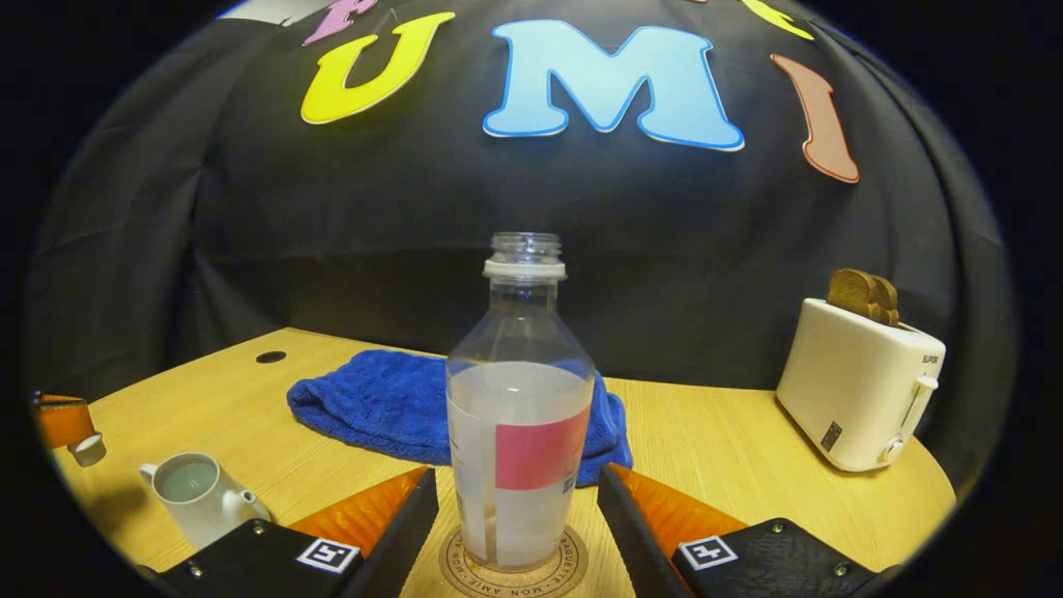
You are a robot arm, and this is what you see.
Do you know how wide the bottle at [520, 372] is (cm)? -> 5.1
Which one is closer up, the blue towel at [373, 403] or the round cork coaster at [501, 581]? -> round cork coaster
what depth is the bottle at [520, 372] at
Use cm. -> 10.8
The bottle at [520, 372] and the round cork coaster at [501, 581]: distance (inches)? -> 5.2
